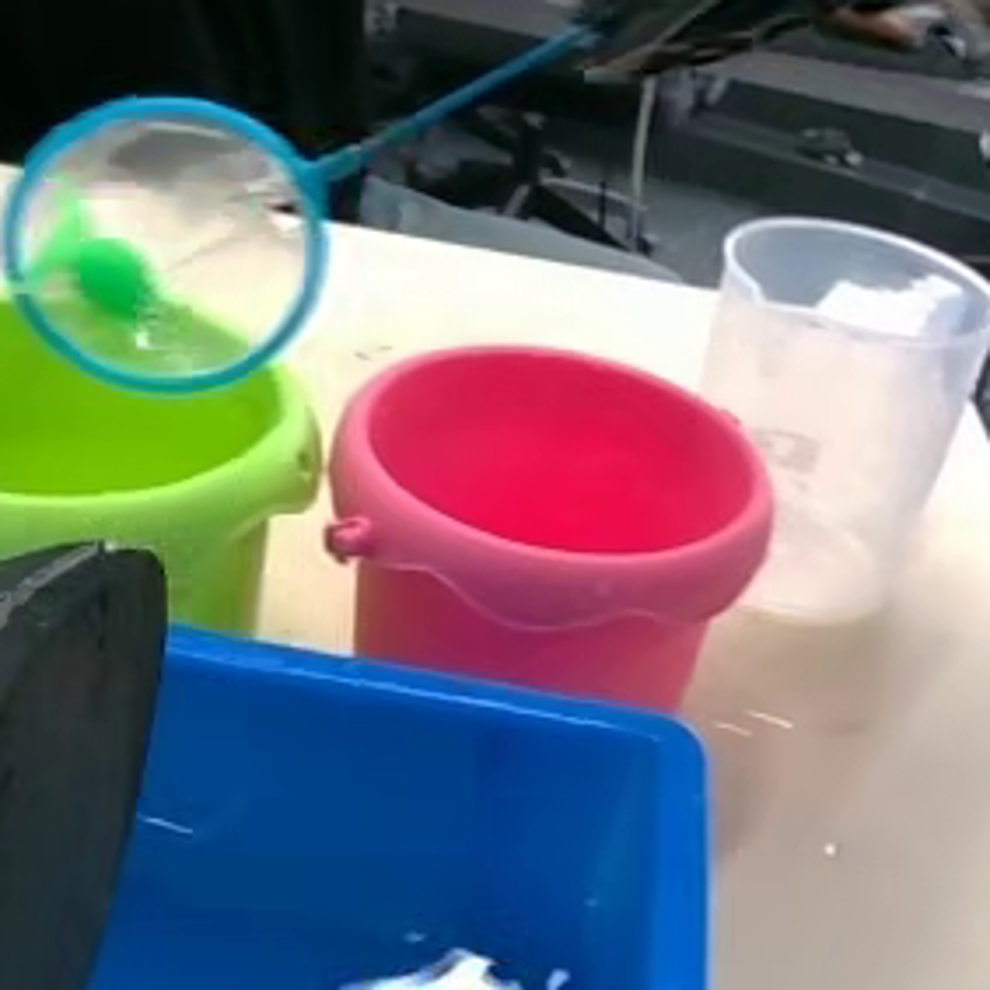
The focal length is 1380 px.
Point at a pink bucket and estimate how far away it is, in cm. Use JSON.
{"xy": [578, 519], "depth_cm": 39.8}
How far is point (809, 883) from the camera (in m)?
0.369
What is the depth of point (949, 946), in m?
0.356
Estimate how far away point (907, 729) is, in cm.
43.3
